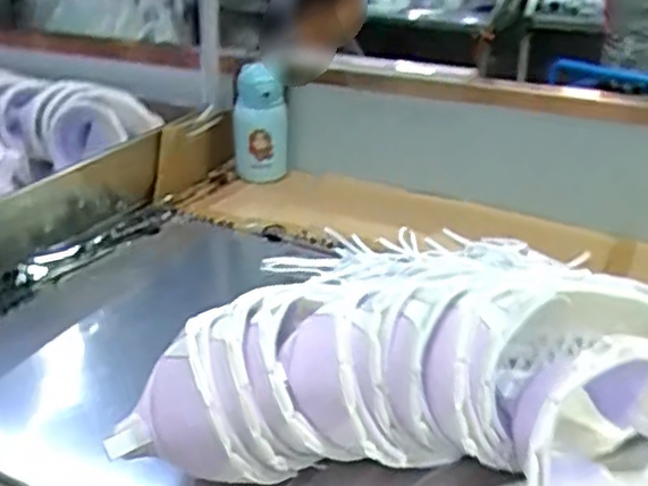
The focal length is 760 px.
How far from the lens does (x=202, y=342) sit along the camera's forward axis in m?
0.594

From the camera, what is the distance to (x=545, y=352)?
67.9cm

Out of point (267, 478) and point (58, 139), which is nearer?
point (267, 478)

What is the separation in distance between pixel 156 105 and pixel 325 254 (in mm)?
494

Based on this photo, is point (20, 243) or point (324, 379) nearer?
point (324, 379)

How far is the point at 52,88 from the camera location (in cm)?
126.6

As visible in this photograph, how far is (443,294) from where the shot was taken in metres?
0.629

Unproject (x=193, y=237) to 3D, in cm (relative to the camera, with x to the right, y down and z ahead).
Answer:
(-18.7, -0.7, 108.1)

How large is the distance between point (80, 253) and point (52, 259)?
0.040 metres

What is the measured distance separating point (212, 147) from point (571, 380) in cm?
76.3

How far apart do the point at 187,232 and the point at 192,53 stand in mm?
336

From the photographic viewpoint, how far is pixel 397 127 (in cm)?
118.3

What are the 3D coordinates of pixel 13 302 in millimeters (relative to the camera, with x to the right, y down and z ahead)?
(-360, 69, 866)

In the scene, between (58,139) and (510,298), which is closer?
(510,298)

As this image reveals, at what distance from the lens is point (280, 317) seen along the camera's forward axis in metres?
0.637

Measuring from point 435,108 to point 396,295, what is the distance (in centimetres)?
61.3

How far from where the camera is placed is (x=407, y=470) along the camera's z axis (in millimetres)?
628

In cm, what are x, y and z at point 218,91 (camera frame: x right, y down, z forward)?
(-18.2, -26.1, 130.3)

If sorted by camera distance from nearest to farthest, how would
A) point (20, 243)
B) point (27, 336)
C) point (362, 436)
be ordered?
point (362, 436) → point (27, 336) → point (20, 243)

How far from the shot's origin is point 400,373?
23.41 inches

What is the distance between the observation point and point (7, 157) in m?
0.982

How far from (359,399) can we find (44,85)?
941 mm

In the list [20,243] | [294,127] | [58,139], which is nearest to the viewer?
[20,243]
